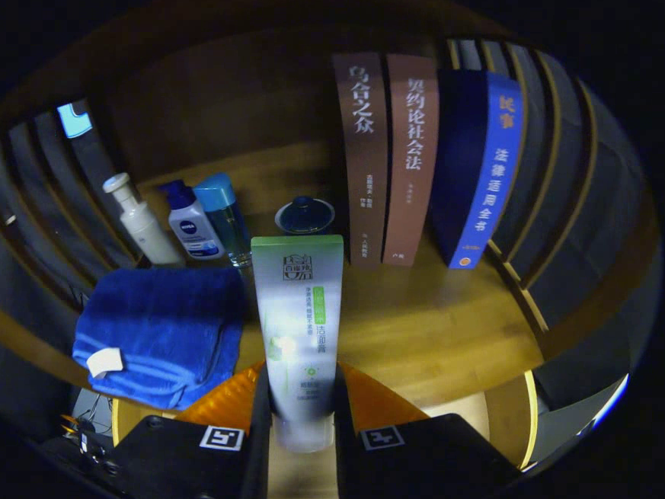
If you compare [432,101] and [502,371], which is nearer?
[432,101]

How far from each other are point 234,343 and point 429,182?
0.839 feet

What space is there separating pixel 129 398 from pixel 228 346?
5.97 inches

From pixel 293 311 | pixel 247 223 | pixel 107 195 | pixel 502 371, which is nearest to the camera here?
pixel 293 311

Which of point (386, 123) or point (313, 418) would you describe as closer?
point (313, 418)

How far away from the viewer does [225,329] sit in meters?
0.213

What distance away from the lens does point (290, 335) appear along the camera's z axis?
10.0cm

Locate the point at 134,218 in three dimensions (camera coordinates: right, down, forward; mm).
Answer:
(-233, -49, 227)

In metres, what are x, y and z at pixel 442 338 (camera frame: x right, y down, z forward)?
(0.114, 0.099, 0.219)

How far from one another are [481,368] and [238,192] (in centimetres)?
42.5

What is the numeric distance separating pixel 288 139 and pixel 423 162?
204 mm

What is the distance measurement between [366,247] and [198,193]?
190mm

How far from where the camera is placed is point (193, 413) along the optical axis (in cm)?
6.6

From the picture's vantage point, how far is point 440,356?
20.4cm

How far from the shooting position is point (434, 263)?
0.978 ft

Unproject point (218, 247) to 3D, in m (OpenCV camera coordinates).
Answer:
(-0.152, -0.005, 0.310)

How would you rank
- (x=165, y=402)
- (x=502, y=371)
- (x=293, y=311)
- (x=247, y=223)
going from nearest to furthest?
(x=293, y=311) → (x=165, y=402) → (x=502, y=371) → (x=247, y=223)

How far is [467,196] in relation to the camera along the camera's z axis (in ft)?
0.728

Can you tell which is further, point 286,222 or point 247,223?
point 247,223

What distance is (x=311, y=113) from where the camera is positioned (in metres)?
0.289

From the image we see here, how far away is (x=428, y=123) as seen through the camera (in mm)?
168

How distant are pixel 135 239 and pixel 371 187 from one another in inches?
11.31

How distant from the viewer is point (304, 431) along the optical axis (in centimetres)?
10.4
